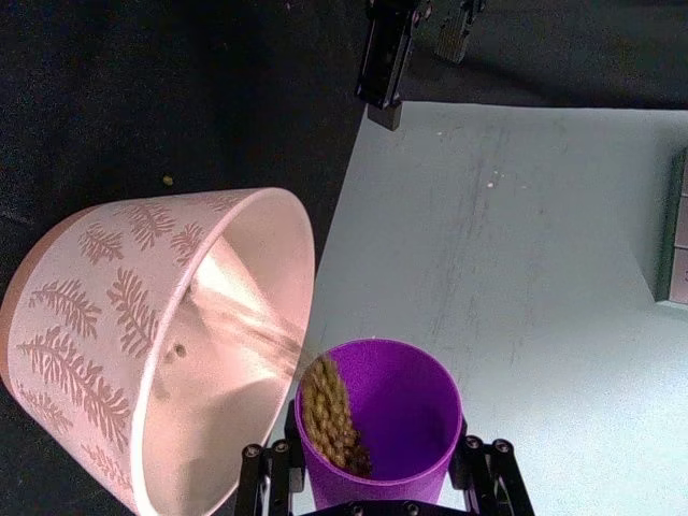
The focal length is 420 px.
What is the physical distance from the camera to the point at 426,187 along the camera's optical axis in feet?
2.626

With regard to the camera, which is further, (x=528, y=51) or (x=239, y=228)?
(x=528, y=51)

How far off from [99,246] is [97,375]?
44 mm

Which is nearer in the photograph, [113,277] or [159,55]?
[113,277]

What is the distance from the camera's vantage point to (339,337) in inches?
30.33

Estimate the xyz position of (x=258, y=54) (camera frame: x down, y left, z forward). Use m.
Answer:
(-0.133, 0.055, 0.274)

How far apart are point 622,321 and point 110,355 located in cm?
77.6

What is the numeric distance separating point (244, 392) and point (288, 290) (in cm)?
5.8

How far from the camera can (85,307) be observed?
12.7 cm

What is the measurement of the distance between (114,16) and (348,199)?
66.6 centimetres

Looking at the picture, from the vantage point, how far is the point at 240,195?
0.146m

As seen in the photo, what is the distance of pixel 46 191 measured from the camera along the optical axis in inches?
6.17

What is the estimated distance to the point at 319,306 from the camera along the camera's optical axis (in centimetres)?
79.0

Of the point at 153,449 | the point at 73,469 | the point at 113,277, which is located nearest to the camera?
the point at 113,277

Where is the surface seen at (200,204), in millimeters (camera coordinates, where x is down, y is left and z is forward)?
(-18, 49, 145)

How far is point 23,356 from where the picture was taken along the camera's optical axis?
139 millimetres

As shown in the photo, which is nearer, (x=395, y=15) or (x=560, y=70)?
(x=395, y=15)

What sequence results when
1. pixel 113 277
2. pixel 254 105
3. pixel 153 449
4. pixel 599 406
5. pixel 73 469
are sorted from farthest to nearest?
pixel 599 406, pixel 254 105, pixel 73 469, pixel 153 449, pixel 113 277

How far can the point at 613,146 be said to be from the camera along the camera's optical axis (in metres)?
0.753

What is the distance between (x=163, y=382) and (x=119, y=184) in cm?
10.1

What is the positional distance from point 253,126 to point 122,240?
0.568ft

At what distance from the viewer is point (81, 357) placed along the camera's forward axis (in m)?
0.123

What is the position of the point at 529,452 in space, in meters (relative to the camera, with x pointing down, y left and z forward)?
(0.308, -0.297, 0.669)
